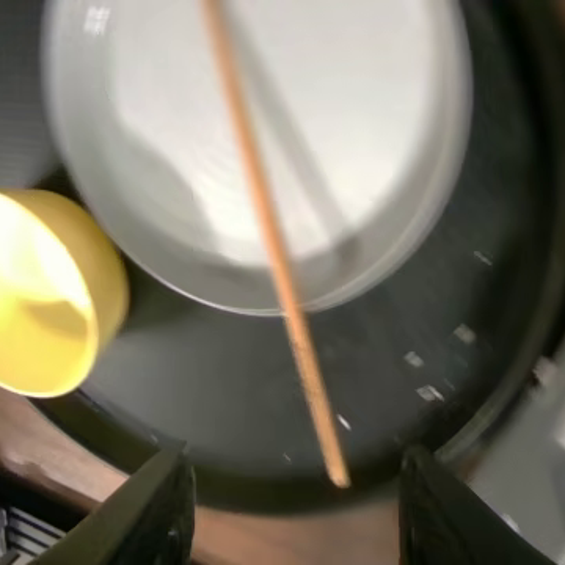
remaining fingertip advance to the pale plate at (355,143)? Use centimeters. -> It's 15.2 centimeters.
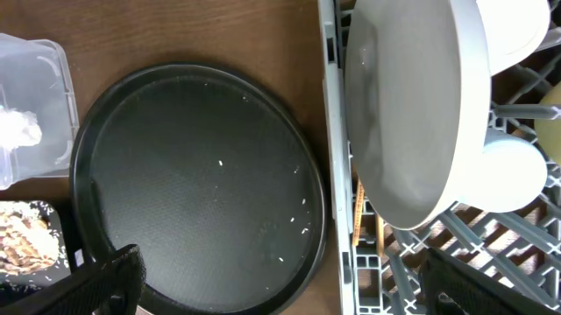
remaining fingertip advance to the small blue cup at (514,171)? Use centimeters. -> It's 10.8 centimeters.
